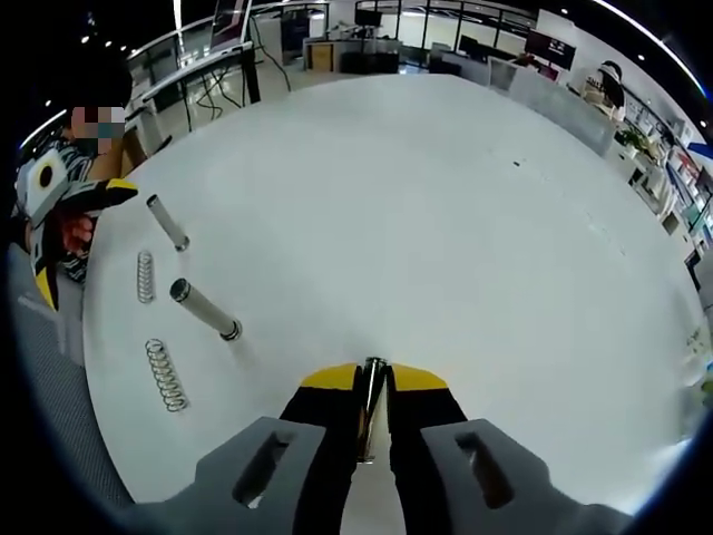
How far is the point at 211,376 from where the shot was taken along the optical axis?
11.2cm

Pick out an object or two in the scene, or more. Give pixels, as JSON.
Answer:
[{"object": "short metal pin", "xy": [370, 405]}]

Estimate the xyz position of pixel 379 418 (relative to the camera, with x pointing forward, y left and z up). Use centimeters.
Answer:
(10.8, -0.7, -8.4)

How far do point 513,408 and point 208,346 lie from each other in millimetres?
198

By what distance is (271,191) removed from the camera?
0.208m

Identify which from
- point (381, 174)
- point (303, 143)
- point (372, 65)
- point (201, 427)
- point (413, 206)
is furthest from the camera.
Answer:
point (372, 65)

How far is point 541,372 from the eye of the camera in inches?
4.54

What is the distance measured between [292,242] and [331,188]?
6.9 centimetres

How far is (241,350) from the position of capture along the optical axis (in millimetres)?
124

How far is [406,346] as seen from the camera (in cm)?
13.1

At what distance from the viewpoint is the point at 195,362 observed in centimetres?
11.5

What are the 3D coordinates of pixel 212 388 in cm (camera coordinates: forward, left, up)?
(10.8, 9.5, -7.7)

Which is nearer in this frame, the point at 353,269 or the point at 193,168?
the point at 353,269

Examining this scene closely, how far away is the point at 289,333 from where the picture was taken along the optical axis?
0.132 metres

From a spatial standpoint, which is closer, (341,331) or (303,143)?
(341,331)

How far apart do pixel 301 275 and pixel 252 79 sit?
754 millimetres

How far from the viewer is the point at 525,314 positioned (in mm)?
141

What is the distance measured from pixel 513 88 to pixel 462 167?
32.83 inches
